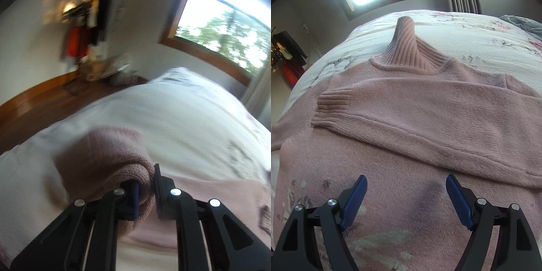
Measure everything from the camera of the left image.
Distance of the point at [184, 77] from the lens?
About 75.8 cm
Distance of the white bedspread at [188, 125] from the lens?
About 31.6 cm
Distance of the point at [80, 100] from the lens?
About 145.2 cm
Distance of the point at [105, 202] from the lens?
About 6.5 cm
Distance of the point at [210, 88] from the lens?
About 69.0 cm
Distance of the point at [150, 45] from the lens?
About 155.9 cm
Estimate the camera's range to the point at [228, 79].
About 126.1 cm
